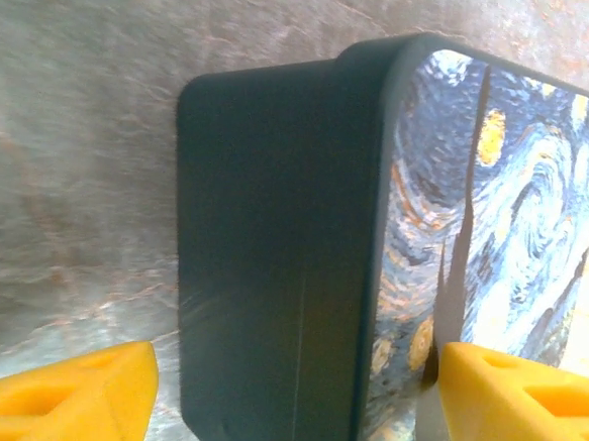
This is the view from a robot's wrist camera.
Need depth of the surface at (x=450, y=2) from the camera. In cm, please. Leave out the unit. 20.1
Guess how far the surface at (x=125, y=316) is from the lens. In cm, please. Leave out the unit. 11.7
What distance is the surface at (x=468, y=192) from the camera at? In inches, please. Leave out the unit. 3.2
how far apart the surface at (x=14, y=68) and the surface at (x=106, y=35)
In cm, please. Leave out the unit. 2.3
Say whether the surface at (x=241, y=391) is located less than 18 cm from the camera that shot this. yep
